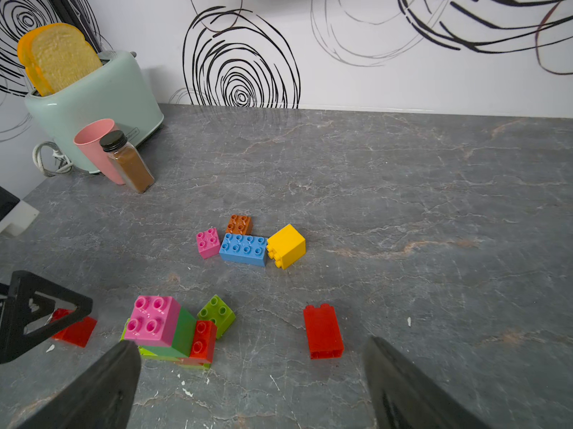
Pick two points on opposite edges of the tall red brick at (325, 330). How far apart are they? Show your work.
Real span: about 3.3 cm
Opposite edges: (306, 334), (339, 328)
Span in the image = sqrt((339 - 306)^2 + (334 - 328)^2) = 34 px
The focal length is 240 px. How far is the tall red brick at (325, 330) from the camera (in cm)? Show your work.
Depth = focal length * real span / span in the image = 240 * 3.3 / 34 = 23.3 cm
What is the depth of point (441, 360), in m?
0.230
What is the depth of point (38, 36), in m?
0.395
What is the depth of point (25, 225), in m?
0.245
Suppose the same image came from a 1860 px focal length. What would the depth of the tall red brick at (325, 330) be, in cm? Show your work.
Depth = focal length * real span / span in the image = 1860 * 3.3 / 34 = 180.5 cm
